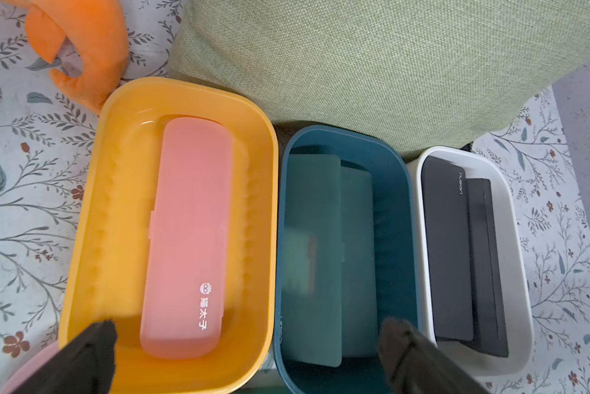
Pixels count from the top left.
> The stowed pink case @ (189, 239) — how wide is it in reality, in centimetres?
Approximately 7.5 centimetres
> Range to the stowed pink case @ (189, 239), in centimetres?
Approximately 28.6 centimetres
